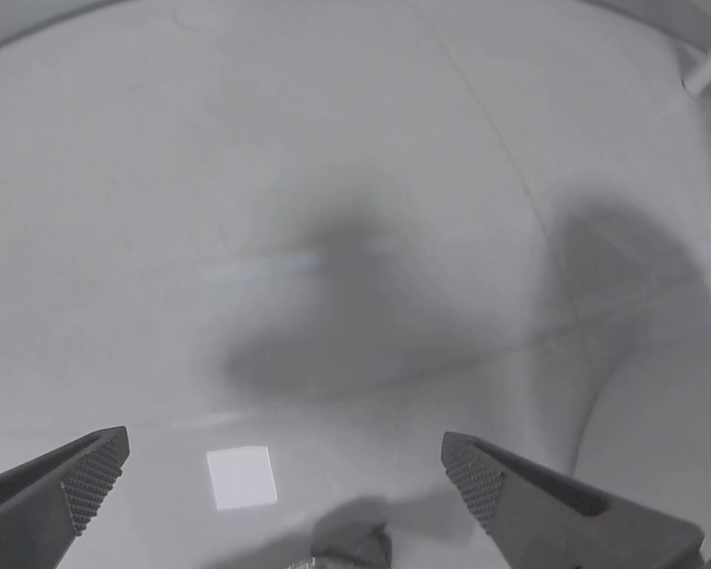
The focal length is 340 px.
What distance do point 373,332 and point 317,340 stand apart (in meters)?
0.03

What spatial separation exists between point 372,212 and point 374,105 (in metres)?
0.10

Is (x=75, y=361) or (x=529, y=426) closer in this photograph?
(x=75, y=361)

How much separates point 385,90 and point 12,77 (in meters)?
0.41

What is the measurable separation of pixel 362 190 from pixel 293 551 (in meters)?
0.23

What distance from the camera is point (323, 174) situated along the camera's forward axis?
0.23 m

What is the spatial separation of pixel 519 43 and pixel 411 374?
38.1 centimetres

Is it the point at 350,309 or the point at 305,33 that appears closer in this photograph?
the point at 350,309

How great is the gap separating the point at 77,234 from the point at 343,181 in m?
0.19

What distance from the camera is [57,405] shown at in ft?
0.48

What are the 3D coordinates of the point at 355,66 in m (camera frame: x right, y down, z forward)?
(0.008, -0.190, 0.265)

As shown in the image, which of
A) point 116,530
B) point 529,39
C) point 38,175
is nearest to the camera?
point 116,530

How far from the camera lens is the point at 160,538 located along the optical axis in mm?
142

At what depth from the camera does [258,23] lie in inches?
10.54

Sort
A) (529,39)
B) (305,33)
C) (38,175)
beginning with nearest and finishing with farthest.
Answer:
1. (38,175)
2. (305,33)
3. (529,39)

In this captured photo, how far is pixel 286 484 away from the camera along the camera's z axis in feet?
0.55

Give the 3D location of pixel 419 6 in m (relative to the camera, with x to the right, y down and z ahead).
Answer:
(0.088, -0.307, 0.315)

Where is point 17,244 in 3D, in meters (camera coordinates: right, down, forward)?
(-0.245, -0.028, 0.167)

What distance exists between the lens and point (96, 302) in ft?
0.56

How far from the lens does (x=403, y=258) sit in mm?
217

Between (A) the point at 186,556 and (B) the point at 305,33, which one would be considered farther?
(B) the point at 305,33

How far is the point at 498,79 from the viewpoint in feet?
0.96

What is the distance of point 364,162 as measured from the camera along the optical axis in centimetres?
23.4
